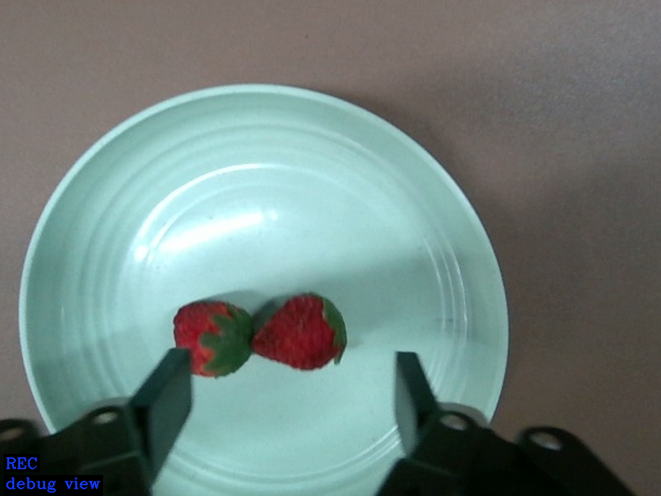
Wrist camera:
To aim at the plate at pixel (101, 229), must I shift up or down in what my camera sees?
up
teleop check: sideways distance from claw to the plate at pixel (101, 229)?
left: 8.5cm
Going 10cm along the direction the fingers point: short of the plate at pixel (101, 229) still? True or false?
false
